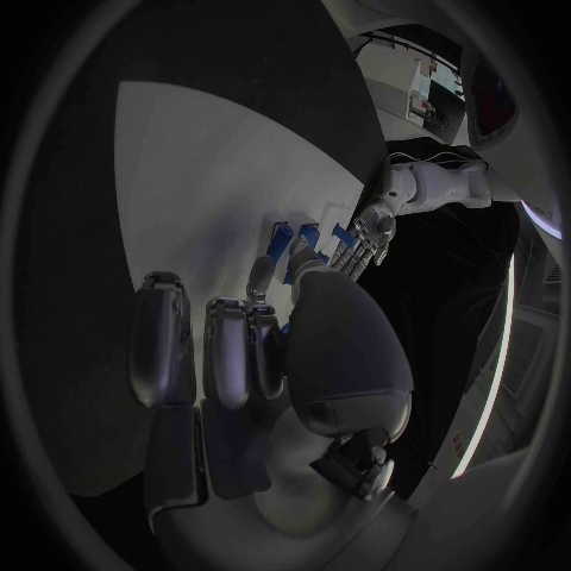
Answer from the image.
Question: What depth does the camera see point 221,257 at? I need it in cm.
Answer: About 12.7 centimetres

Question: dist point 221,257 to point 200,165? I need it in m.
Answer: About 0.062 metres

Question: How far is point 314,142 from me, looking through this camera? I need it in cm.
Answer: About 13.7 centimetres

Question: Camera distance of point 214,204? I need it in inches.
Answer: About 3.9 inches

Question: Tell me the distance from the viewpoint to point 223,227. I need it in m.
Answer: About 0.114 metres

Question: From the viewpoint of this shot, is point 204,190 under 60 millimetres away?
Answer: No

